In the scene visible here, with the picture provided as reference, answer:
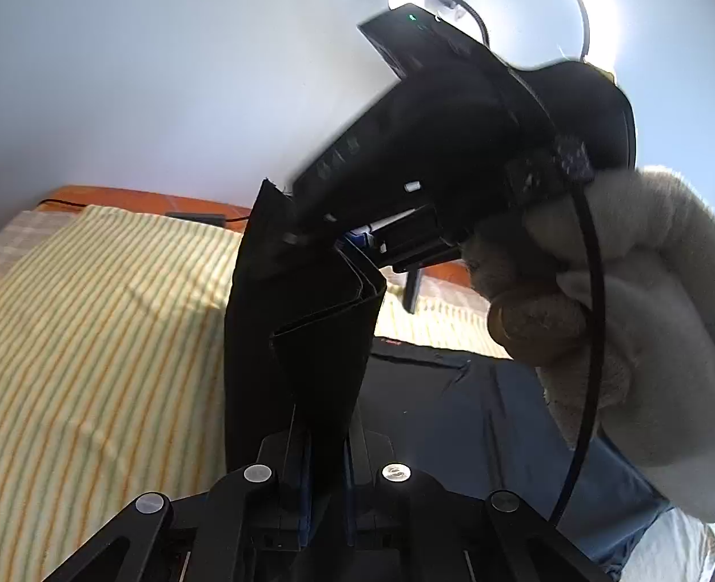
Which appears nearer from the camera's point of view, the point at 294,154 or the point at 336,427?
the point at 336,427

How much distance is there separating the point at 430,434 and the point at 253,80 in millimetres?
351

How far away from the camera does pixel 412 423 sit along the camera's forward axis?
0.207m

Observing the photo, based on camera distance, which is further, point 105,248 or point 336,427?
point 105,248

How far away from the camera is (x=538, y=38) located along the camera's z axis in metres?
0.293

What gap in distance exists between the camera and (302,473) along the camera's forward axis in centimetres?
7.9

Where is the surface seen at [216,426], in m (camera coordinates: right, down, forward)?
(-0.082, 0.079, 0.185)

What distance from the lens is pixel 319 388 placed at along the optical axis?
0.305 feet

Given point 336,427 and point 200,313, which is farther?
point 200,313

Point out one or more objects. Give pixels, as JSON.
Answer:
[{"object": "sheet", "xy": [48, 363]}]

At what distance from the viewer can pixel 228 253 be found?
305 millimetres

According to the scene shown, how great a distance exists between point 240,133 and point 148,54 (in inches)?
5.46

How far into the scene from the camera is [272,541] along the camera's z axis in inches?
2.45

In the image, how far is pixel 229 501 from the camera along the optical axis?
62mm

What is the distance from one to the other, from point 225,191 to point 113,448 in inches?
12.27

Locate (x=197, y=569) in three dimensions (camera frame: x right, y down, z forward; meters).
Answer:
(-0.026, 0.047, 0.041)

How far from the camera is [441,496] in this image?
6.8 cm

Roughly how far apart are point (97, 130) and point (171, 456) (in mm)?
349
